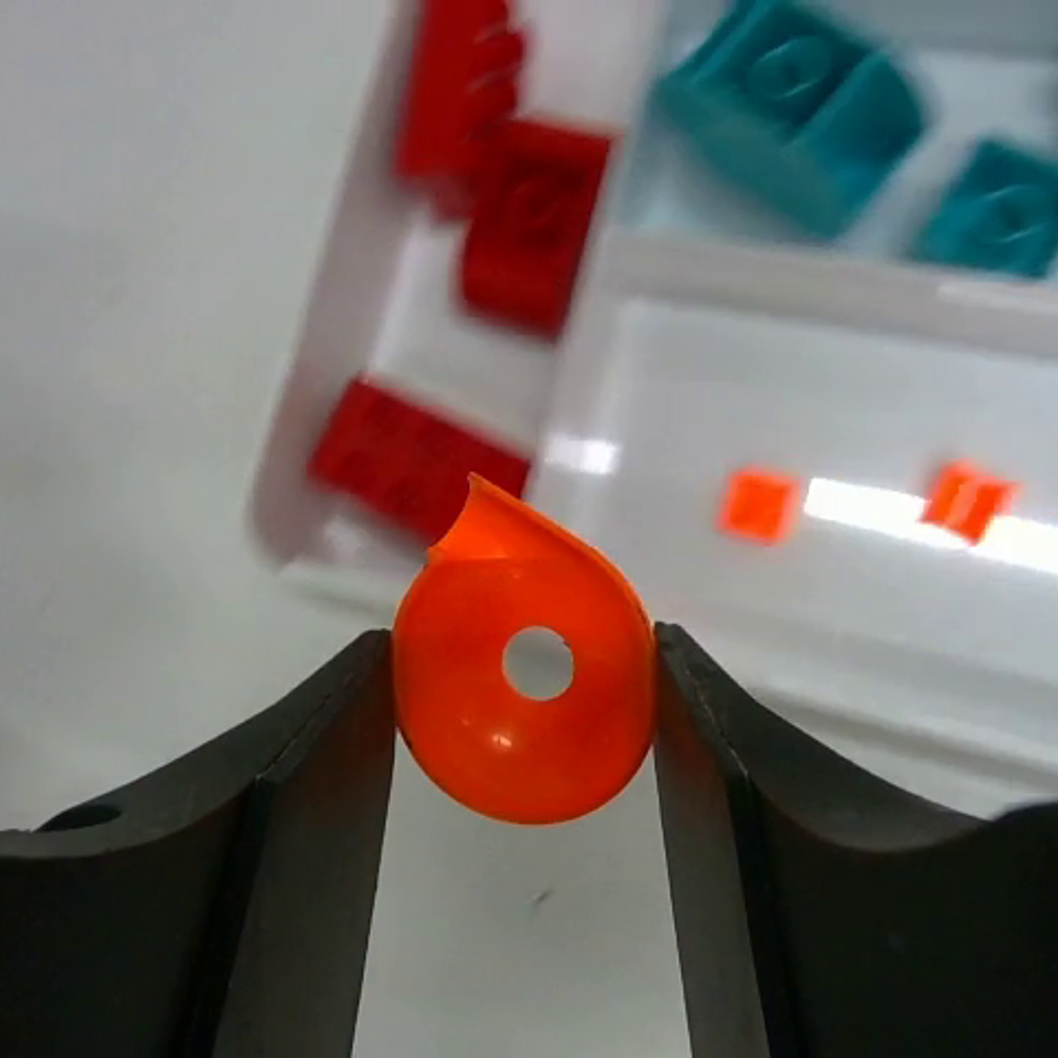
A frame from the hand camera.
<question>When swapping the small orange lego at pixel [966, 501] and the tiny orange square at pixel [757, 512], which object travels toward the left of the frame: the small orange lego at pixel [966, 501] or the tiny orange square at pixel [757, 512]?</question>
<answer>the small orange lego</answer>
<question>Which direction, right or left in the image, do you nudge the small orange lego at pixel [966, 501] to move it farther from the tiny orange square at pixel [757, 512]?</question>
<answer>right</answer>
